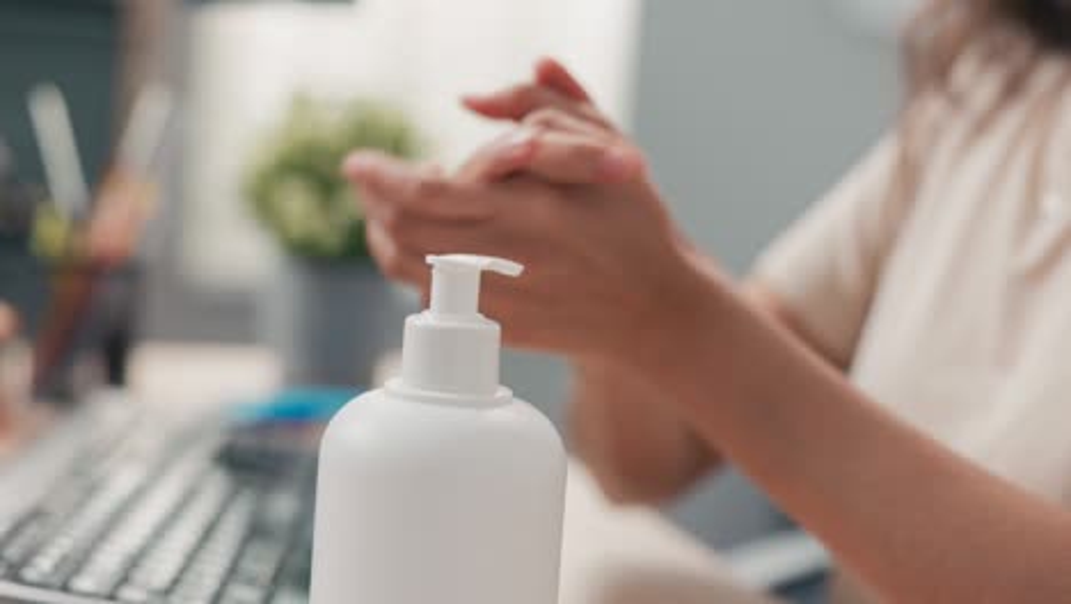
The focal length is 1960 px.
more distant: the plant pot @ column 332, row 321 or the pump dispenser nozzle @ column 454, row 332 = plant pot
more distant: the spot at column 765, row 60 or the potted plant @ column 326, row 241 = spot at column 765, row 60
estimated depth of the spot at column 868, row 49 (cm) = 180.7
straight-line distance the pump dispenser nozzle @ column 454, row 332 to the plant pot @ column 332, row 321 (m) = 0.717
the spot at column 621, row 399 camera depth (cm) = 108.2
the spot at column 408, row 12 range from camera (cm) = 186.4
